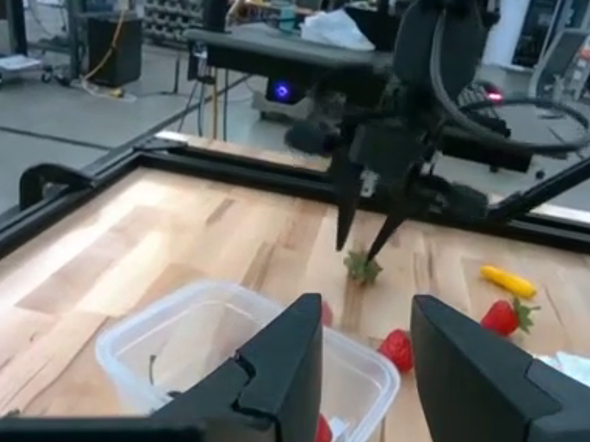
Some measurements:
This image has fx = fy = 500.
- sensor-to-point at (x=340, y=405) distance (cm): 34.8
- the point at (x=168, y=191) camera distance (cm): 64.8
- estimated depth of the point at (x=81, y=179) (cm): 57.8
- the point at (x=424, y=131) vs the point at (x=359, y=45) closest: point at (x=424, y=131)
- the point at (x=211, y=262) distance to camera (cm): 50.9
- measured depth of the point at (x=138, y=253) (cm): 50.4
